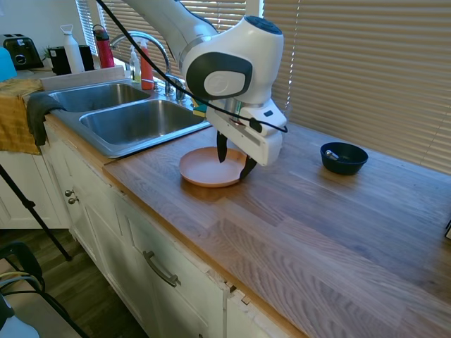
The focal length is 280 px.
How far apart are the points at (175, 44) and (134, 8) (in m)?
0.083
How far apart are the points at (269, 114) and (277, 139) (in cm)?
5.1
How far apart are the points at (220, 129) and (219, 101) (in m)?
0.066
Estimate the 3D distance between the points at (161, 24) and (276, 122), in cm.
26.3
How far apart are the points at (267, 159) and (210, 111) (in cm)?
18.2
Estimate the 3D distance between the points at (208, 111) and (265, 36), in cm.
23.9
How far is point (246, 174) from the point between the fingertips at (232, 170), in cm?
6.1
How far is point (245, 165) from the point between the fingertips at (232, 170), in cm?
7.1
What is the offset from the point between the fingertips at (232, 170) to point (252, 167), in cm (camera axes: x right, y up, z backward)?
4.3, 0.7, 6.6
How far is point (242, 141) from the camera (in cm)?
58.8
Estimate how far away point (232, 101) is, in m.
0.521
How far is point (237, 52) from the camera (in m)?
0.434
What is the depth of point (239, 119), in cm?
53.4
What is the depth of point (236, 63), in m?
0.430
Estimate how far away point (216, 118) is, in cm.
62.4
